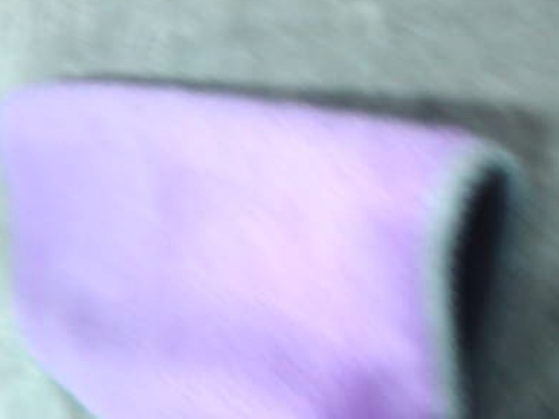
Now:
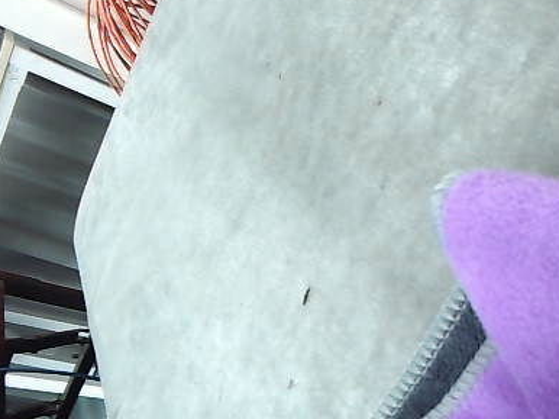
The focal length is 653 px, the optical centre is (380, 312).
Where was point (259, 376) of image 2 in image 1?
out of view
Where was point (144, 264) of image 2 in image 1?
out of view
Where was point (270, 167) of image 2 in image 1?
out of view
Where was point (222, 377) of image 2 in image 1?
out of view
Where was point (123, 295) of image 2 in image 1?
out of view
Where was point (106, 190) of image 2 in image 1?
out of view
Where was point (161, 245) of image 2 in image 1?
out of view
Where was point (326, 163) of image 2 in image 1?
out of view
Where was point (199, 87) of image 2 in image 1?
out of view
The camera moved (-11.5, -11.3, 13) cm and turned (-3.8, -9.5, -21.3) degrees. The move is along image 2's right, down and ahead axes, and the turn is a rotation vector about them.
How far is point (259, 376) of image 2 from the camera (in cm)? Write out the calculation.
Same point in image 1: out of view, so can't triangulate
Depth by eye ≈ 29.3 cm
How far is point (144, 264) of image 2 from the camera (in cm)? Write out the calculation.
Same point in image 1: out of view, so can't triangulate
Depth by eye ≈ 45.6 cm
